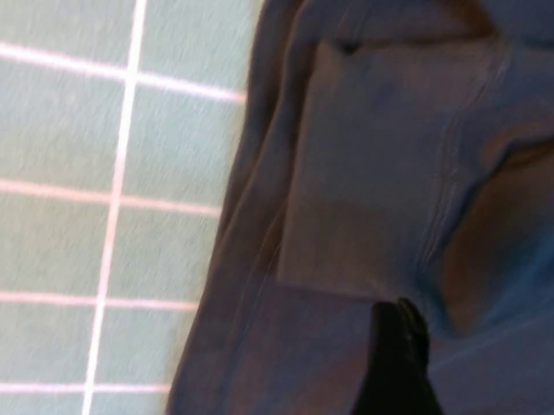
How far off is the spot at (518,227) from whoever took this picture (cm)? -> 18.2cm.
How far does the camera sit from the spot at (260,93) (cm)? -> 16.4cm.
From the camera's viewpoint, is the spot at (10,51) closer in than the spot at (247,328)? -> Yes.
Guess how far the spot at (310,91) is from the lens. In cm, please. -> 16.5cm.
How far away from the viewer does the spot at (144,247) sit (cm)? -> 17.8cm.
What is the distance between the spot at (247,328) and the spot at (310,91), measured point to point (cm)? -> 9.2cm.
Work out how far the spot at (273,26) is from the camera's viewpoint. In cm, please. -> 15.5cm.
